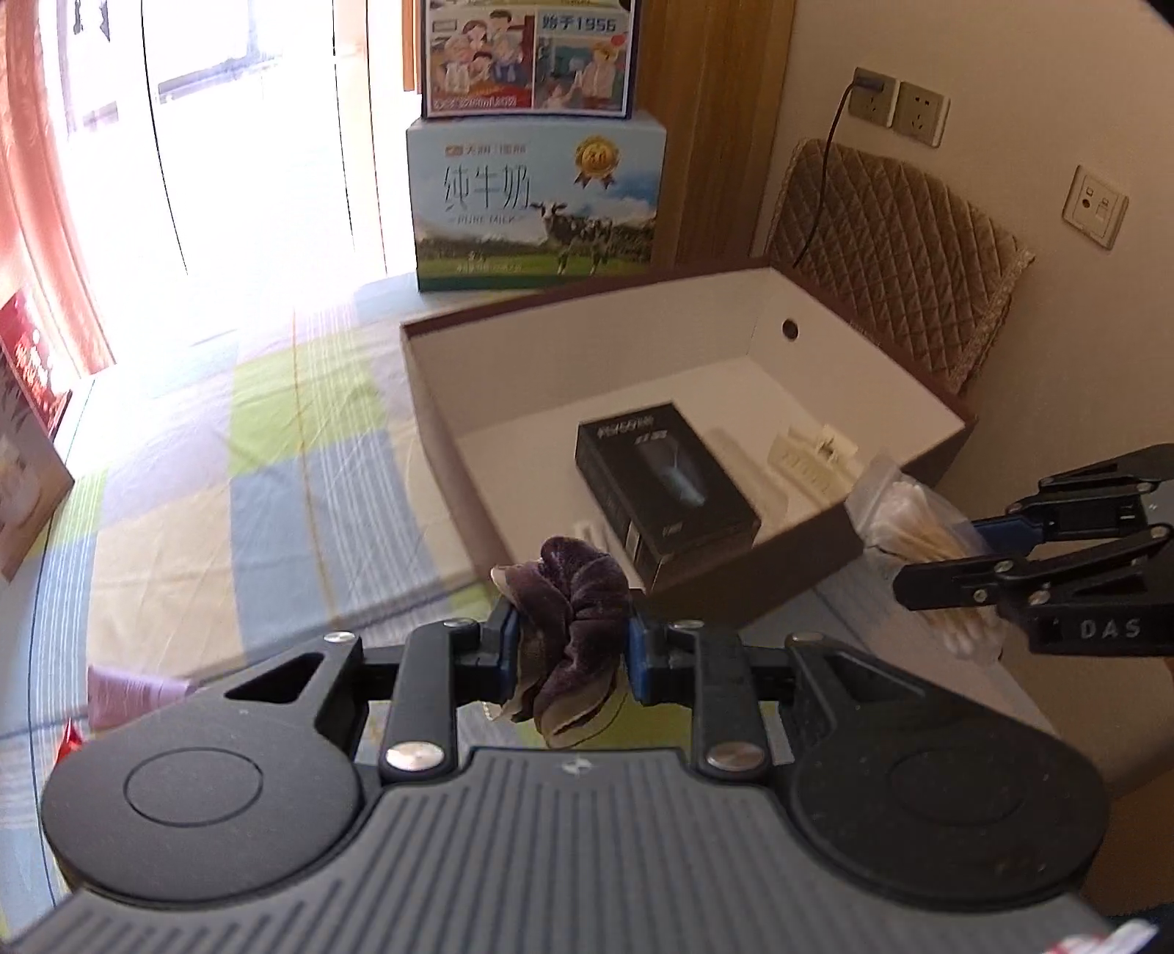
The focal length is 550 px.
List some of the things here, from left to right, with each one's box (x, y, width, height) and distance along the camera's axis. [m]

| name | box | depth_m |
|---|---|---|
| open white storage box | [403, 262, 570, 364] | 0.432 |
| blue milk carton box | [406, 113, 260, 178] | 0.544 |
| black product box | [575, 404, 185, 189] | 0.346 |
| brown quilted chair | [768, 139, 266, 254] | 0.635 |
| white wall socket | [848, 68, 52, 60] | 0.619 |
| white wall socket | [892, 82, 57, 66] | 0.564 |

